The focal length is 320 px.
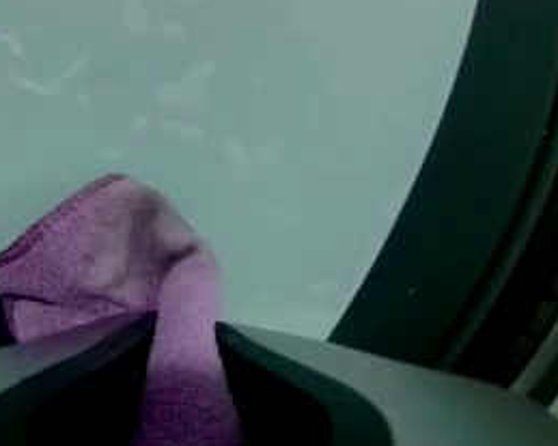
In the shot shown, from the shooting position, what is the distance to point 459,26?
13.6cm

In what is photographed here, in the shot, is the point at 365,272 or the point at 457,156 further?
the point at 365,272

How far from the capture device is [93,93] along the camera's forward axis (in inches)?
3.89

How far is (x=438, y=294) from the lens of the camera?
0.14m

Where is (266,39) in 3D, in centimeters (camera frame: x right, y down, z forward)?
(-0.3, -6.9, 11.1)

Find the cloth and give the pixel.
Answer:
(113, 257)

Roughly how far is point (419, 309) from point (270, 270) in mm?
68

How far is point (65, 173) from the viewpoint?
10.7 centimetres

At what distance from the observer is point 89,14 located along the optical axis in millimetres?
86

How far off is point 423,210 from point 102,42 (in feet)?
0.50

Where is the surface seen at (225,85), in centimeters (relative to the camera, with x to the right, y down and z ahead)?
(-1.9, -5.2, 11.4)

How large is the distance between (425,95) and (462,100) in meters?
0.02

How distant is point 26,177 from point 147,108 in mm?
57

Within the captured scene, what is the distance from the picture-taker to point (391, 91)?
0.14 m

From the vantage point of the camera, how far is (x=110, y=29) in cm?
9.1

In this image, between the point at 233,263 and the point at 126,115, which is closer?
the point at 126,115

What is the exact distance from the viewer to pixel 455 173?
0.14m

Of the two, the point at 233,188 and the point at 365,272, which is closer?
the point at 233,188
